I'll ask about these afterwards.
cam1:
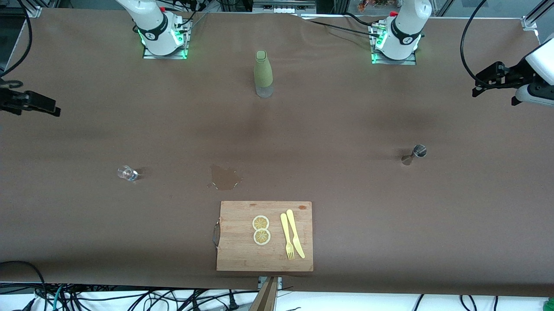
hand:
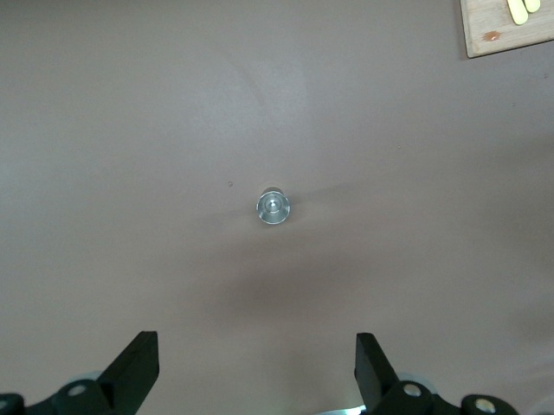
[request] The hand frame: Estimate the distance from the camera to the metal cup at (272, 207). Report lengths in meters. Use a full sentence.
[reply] From where the picture was taken, the metal cup at (272, 207) is about 0.591 m away.
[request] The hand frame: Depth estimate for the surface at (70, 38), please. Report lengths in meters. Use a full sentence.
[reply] From the lens, the surface at (70, 38) is about 0.541 m away.
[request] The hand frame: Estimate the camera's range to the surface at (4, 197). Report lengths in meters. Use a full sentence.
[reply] The surface at (4, 197) appears at a camera distance of 0.582 m.
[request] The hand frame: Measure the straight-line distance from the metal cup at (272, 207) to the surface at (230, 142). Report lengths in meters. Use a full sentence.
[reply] Measured point to point, the metal cup at (272, 207) and the surface at (230, 142) are 0.135 m apart.
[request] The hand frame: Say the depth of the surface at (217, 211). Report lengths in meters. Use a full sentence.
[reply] Relative to the camera, the surface at (217, 211) sits at a depth of 0.598 m.
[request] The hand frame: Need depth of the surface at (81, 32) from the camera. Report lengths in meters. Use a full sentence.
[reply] The surface at (81, 32) appears at a camera distance of 0.540 m.
